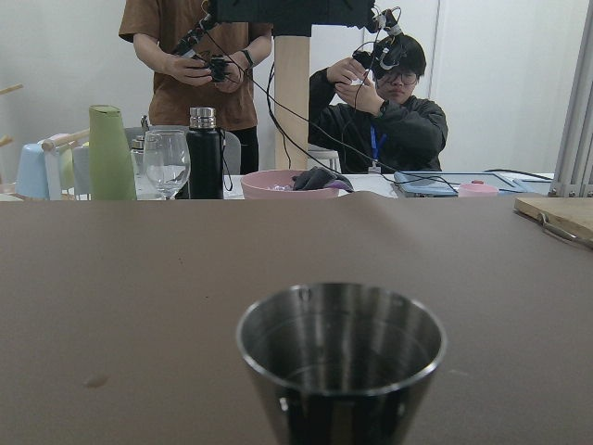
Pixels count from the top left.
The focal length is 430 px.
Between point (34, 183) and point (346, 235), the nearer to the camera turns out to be point (346, 235).
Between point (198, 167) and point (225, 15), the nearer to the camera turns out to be point (198, 167).
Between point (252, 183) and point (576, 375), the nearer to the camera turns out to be point (576, 375).
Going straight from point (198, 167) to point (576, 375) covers 716 mm.
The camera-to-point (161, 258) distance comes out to 443 mm.
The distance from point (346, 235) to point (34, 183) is 580 mm.
